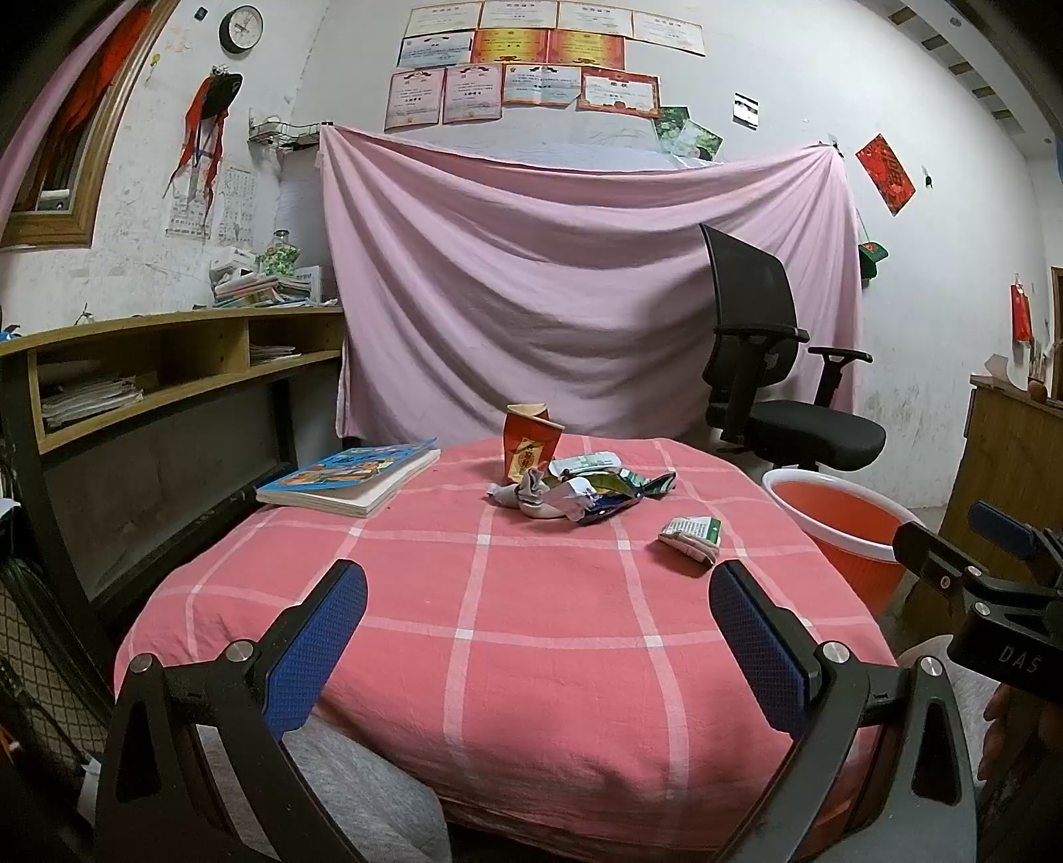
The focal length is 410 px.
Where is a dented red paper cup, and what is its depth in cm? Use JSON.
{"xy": [529, 444], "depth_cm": 40.2}
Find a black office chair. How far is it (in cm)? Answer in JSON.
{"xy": [777, 371], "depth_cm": 115.3}
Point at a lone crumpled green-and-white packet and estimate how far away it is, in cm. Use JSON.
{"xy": [692, 537], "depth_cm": 27.8}
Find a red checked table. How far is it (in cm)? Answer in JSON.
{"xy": [506, 630], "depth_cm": 21.9}
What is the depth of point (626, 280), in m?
1.161
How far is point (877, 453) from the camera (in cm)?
77.1
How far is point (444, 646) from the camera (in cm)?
20.3
